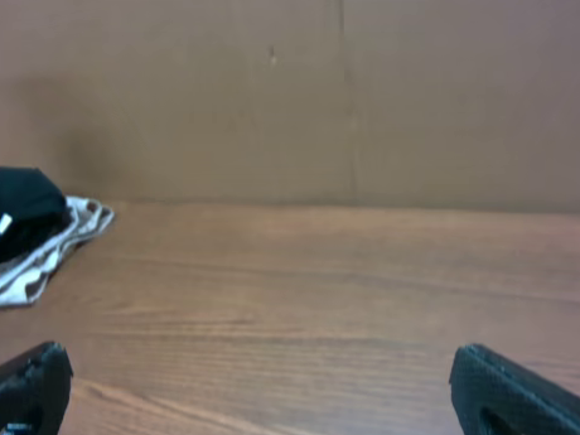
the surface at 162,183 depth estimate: 758 mm.
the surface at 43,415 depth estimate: 81 mm.
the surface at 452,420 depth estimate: 382 mm.
